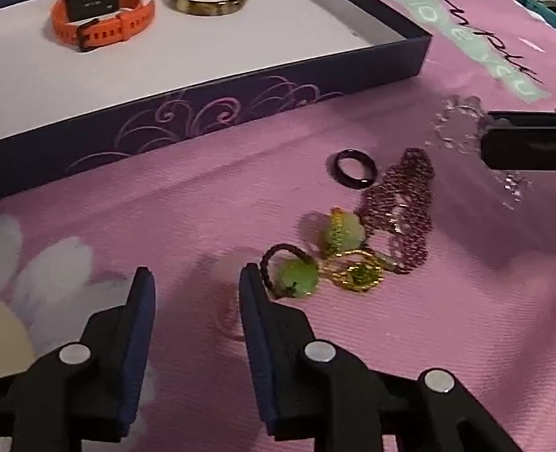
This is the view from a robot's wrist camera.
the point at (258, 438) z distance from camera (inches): 4.5
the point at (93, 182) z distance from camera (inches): 6.3
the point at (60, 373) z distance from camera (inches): 2.7
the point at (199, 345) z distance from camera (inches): 5.1
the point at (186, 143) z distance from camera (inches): 7.1
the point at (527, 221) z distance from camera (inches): 7.4
